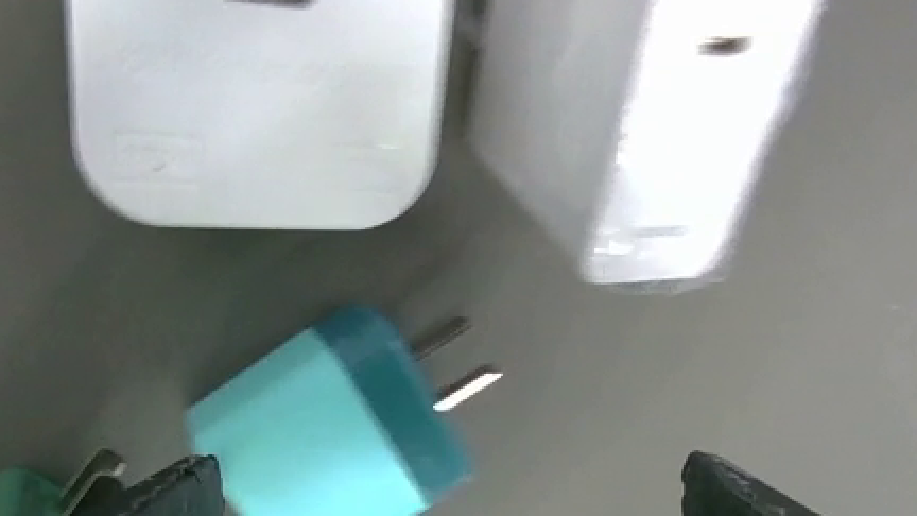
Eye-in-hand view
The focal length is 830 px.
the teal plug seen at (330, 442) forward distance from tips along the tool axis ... 1 centimetre
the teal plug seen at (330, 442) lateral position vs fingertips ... 2 centimetres left
